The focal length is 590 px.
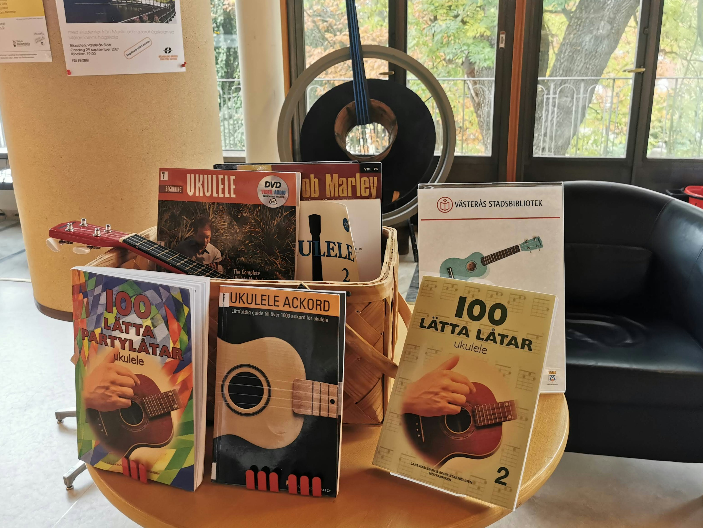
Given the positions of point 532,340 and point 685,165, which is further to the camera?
point 685,165

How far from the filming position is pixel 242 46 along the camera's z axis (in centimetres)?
306

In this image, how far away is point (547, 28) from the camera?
3.84 meters

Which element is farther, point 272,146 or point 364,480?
point 272,146

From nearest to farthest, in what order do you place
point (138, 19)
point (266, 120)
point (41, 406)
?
point (138, 19) → point (41, 406) → point (266, 120)

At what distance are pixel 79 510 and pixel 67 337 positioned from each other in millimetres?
1300

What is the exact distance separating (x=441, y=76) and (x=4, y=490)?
11.3ft

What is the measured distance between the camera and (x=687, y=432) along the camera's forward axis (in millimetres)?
1564

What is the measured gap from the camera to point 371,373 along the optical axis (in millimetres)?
801

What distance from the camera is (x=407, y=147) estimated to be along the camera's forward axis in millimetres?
2832

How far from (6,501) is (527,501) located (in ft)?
4.94

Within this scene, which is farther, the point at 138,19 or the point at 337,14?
the point at 337,14

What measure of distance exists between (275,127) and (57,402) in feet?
5.63

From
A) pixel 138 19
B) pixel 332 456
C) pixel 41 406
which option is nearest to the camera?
pixel 332 456

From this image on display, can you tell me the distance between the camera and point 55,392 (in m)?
2.30

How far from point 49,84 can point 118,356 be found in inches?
53.9

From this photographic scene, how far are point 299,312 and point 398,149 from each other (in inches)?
88.6

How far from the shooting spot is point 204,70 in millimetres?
1925

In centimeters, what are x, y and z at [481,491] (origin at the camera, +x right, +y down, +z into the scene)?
(15, 26, 68)

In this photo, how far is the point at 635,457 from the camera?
1.62m

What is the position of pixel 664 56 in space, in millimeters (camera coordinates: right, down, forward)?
(2003, -1330, 3714)

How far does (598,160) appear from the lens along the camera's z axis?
3964mm

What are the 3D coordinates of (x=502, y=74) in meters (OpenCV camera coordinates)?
(1.02, -1.28, 3.94)
